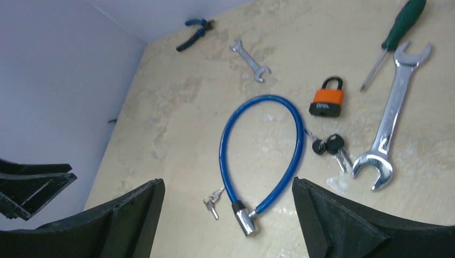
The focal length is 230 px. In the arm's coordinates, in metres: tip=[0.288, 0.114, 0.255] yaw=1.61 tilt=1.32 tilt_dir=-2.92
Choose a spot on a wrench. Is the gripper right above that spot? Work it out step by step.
Wrench: at (375, 158)
Going straight down, the gripper lands at: (333, 211)
Gap right in the image ≈ 0.069 m
Gap up in the image ≈ 0.062 m
Image right, in the arm's axes = (cos(yaw), sin(yaw)) = (cos(1.61), sin(1.61)) = (-0.039, 0.999)
Image up, in the arm's axes = (-sin(yaw), cos(yaw)) = (-0.999, -0.039)
Move = gap right · image right + gap up · image up = 0.069 · (-0.039, 0.999) + 0.062 · (-0.999, -0.039) = (-0.065, 0.067) m
New position = tip + move = (0.288, 0.114) + (-0.065, 0.067) = (0.223, 0.181) m
Distance to move = √((-0.065)² + 0.067²) = 0.093 m
Lined up (within 0.02 m)? 0.093 ≥ 0.02, so no
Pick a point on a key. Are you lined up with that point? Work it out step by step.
Key: at (211, 200)
Going straight down, the gripper lands at: (333, 211)
Gap right in the image ≈ -0.223 m
Gap up in the image ≈ 0.037 m
Image right, in the arm's axes = (cos(yaw), sin(yaw)) = (cos(1.61), sin(1.61)) = (-0.039, 0.999)
Image up, in the arm's axes = (-sin(yaw), cos(yaw)) = (-0.999, -0.039)
Move = gap right · image right + gap up · image up = -0.223 · (-0.039, 0.999) + 0.037 · (-0.999, -0.039) = (-0.028, -0.224) m
New position = tip + move = (0.288, 0.114) + (-0.028, -0.224) = (0.260, -0.110) m
Distance to move = √((-0.028)² + (-0.224)²) = 0.226 m
Lined up (within 0.02 m)? 0.226 ≥ 0.02, so no
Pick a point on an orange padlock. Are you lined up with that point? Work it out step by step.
Orange padlock: at (326, 105)
Going straight down, the gripper lands at: (333, 211)
Gap right in the image ≈ 0.025 m (measured parallel to the ground, though from here the point appears left of the landing spot)
Gap up in the image ≈ 0.155 m
Image right, in the arm's axes = (cos(yaw), sin(yaw)) = (cos(1.61), sin(1.61)) = (-0.039, 0.999)
Image up, in the arm's axes = (-sin(yaw), cos(yaw)) = (-0.999, -0.039)
Move = gap right · image right + gap up · image up = 0.025 · (-0.039, 0.999) + 0.155 · (-0.999, -0.039) = (-0.156, 0.019) m
New position = tip + move = (0.288, 0.114) + (-0.156, 0.019) = (0.132, 0.133) m
Distance to move = √((-0.156)² + 0.019²) = 0.157 m
Lined up (within 0.02 m)? 0.157 ≥ 0.02, so no
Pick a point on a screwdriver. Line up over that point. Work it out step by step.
Screwdriver: at (408, 15)
Going straight down, the gripper lands at: (333, 211)
Gap right in the image ≈ 0.162 m
Gap up in the image ≈ 0.261 m
Image right, in the arm's axes = (cos(yaw), sin(yaw)) = (cos(1.61), sin(1.61)) = (-0.039, 0.999)
Image up, in the arm's axes = (-sin(yaw), cos(yaw)) = (-0.999, -0.039)
Move = gap right · image right + gap up · image up = 0.162 · (-0.039, 0.999) + 0.261 · (-0.999, -0.039) = (-0.267, 0.152) m
New position = tip + move = (0.288, 0.114) + (-0.267, 0.152) = (0.021, 0.266) m
Distance to move = √((-0.267)² + 0.152²) = 0.307 m
Lined up already (within 0.02 m)? 0.307 ≥ 0.02, so no
